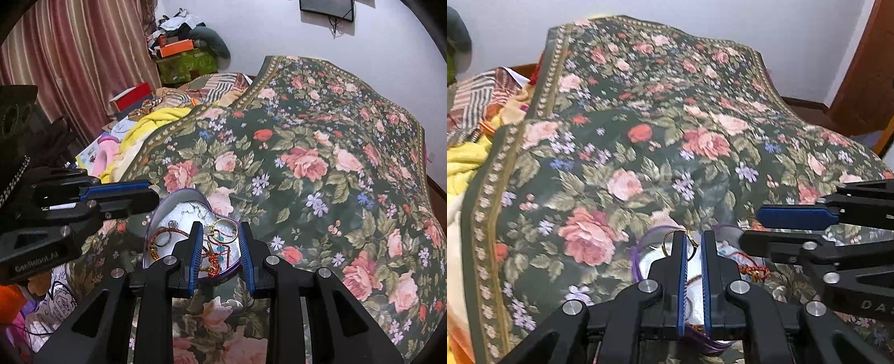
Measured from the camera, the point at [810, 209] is 144 mm away.
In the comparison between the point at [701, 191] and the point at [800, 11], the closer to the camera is the point at [701, 191].
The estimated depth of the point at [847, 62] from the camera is 1617 mm.
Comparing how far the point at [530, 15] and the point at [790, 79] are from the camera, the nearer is the point at [530, 15].
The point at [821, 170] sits 304 mm from the camera.
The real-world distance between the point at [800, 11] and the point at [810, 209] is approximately 1920 mm.
